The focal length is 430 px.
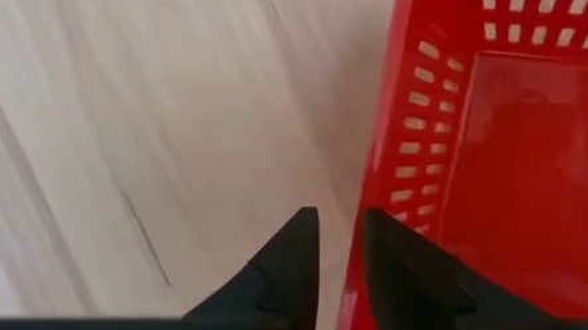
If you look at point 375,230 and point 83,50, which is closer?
point 375,230

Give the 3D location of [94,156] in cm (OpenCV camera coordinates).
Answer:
(-6.9, -0.3, 15.0)

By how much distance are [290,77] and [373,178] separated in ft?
0.20

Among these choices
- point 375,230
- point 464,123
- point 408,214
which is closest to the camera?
point 375,230

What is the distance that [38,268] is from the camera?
15.5 cm

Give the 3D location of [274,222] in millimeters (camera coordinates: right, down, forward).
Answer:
(-7, 20, 155)

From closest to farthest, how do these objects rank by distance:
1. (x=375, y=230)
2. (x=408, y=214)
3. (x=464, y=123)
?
(x=375, y=230), (x=408, y=214), (x=464, y=123)

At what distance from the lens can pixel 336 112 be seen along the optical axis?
150 millimetres

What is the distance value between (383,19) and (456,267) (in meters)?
0.10

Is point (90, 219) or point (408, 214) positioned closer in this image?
point (408, 214)

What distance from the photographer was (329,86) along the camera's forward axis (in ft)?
0.49

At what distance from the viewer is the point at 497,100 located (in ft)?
0.48

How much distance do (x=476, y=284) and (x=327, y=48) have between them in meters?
0.10

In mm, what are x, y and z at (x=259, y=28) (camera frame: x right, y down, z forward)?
(-12, -47, 145)

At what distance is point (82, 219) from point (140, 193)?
0.02 metres

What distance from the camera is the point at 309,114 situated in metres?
0.15

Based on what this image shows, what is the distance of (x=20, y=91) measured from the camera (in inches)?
5.77

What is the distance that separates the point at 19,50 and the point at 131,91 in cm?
3.9

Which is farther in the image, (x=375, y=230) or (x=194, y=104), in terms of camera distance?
(x=194, y=104)

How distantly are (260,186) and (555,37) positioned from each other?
0.344ft

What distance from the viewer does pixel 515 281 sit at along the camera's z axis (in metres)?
0.15

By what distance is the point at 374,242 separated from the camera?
9.0 cm

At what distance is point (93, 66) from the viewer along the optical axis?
0.478ft
